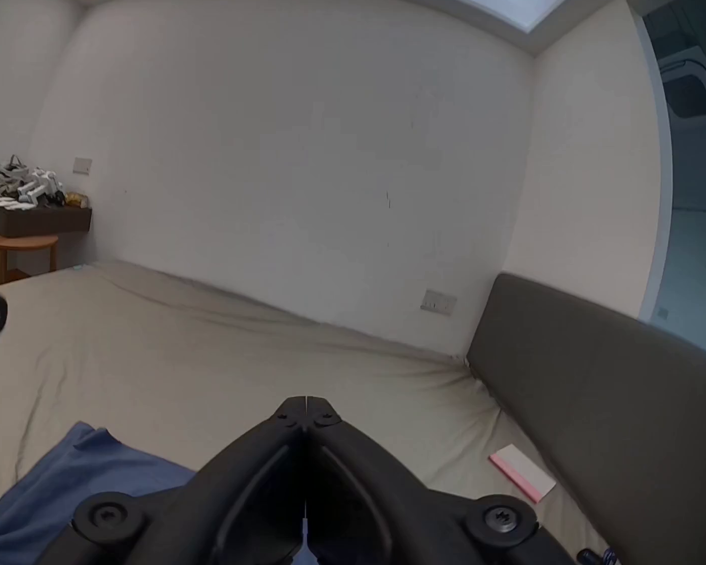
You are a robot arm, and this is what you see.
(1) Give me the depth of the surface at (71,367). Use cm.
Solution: 43.2
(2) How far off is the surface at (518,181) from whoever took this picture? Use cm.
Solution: 131.6
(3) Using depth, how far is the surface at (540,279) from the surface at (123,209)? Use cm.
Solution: 210.6
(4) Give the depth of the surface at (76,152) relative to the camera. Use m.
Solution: 1.063
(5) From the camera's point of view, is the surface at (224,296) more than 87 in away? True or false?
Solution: false
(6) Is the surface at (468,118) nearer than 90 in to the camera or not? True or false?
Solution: true
